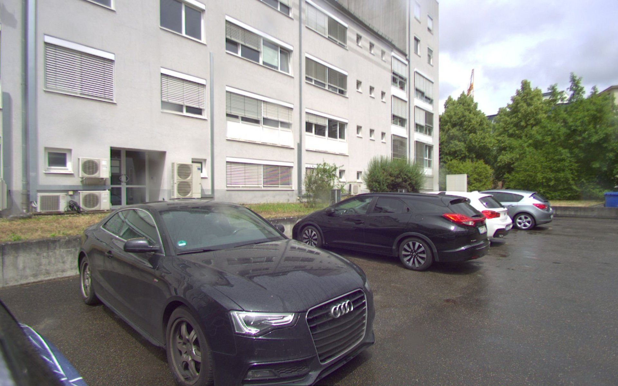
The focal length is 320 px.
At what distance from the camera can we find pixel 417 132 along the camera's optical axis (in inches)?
1168

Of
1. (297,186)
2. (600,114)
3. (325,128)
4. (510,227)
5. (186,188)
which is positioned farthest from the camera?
(600,114)

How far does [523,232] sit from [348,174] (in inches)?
427

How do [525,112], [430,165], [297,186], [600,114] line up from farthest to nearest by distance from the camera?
[525,112]
[430,165]
[600,114]
[297,186]

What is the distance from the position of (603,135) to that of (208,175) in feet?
78.3

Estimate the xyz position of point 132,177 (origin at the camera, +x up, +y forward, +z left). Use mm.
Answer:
(634, 14639, 7811)

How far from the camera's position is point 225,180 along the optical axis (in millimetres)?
14078

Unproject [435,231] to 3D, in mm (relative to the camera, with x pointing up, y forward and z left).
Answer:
(-691, 5803, -2364)

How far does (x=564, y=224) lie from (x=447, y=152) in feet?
89.4

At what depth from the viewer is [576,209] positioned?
15118 millimetres

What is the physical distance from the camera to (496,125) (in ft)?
149

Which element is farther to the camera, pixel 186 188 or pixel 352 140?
pixel 352 140

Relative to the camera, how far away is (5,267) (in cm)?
486

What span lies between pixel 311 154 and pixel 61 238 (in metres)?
13.9

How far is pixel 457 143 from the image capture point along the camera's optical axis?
126 feet

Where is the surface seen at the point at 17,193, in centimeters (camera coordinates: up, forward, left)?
(-4, 906, 809)

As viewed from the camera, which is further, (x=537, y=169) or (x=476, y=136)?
(x=476, y=136)

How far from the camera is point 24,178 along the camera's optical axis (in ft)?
29.8

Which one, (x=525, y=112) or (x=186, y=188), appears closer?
(x=186, y=188)

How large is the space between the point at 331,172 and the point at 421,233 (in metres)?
10.9

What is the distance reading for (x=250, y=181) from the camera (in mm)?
15294

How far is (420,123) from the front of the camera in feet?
97.2

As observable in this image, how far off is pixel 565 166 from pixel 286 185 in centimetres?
1874
